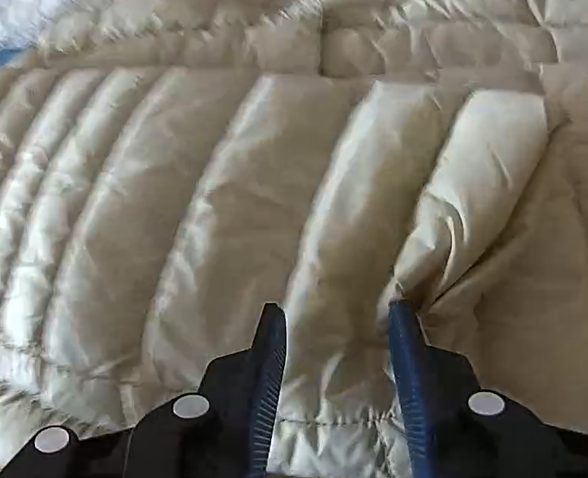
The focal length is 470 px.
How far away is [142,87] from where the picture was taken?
0.198 metres

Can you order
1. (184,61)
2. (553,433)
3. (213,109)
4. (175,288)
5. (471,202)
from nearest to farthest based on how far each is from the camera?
(553,433), (471,202), (175,288), (213,109), (184,61)

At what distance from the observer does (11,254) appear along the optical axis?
191 millimetres

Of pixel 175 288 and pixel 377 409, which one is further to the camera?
pixel 175 288

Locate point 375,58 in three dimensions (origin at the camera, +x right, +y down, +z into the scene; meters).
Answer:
(0.039, -0.087, 0.216)

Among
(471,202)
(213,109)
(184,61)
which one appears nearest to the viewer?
(471,202)

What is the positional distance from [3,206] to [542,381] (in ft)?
0.796

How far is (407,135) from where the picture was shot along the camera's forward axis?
0.142 meters

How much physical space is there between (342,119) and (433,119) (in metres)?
0.033

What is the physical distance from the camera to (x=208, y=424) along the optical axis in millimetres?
79

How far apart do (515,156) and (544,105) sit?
2.5 centimetres

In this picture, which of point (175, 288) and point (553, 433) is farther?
point (175, 288)

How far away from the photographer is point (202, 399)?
0.277 ft

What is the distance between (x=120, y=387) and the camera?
15.2 cm

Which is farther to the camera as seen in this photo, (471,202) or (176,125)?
(176,125)

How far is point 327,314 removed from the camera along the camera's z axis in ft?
0.425

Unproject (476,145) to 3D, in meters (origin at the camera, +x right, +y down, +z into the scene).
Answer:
(0.054, -0.027, 0.131)

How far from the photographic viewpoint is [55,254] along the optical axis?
177 millimetres

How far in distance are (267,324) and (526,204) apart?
8.3cm

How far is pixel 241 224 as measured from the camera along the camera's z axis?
15.1 centimetres

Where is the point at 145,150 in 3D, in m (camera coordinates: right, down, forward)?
(-0.059, -0.034, 0.178)

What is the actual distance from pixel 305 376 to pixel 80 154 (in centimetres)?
13.8

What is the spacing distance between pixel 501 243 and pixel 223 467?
99 millimetres
